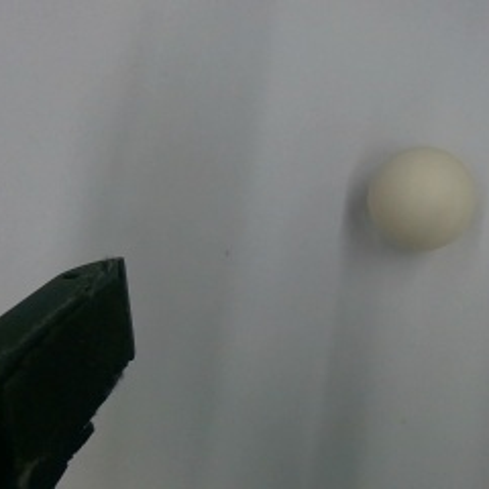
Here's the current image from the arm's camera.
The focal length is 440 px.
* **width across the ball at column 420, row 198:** 3.8 centimetres
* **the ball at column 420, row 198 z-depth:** 15.7 centimetres
